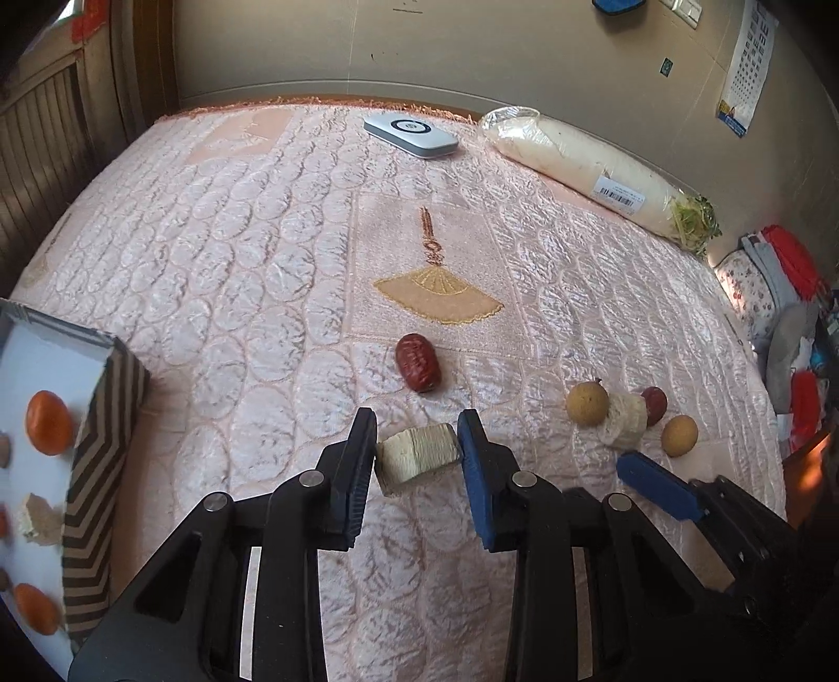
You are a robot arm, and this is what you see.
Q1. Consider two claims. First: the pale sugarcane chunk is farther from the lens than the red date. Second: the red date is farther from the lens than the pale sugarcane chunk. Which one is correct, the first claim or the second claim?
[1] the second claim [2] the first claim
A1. [1] the second claim

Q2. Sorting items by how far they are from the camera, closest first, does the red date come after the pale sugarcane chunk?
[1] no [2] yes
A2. [2] yes

